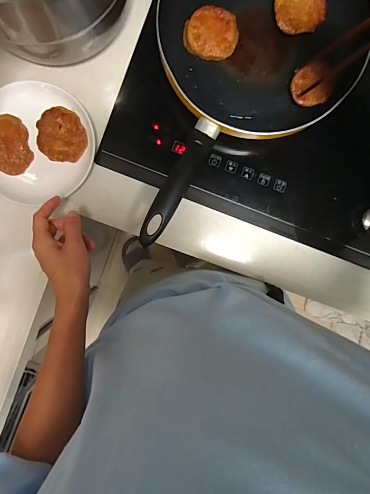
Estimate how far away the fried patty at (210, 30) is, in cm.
45.4
